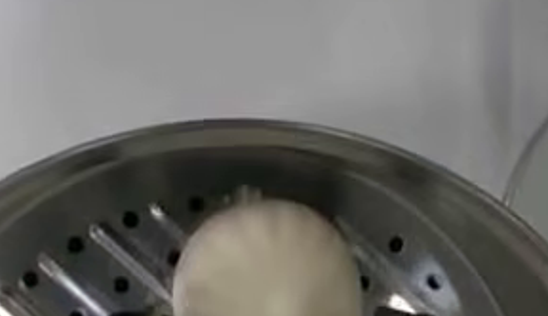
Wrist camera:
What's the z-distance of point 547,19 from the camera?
473 mm
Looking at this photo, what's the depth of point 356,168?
264 mm
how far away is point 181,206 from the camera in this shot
258 mm
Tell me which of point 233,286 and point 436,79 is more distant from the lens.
point 436,79
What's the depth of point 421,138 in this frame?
445 mm
